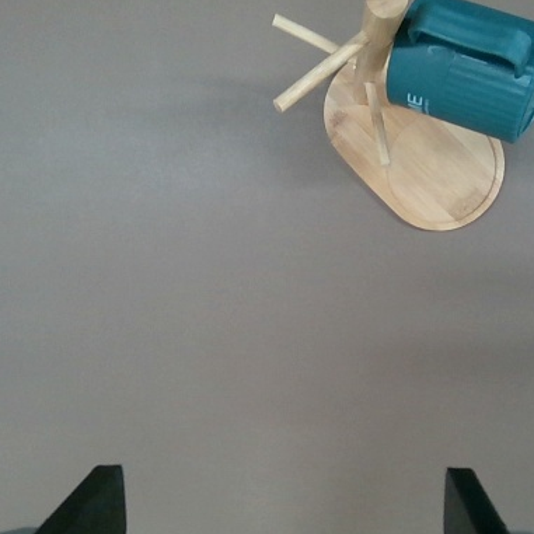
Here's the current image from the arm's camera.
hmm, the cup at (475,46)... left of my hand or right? right
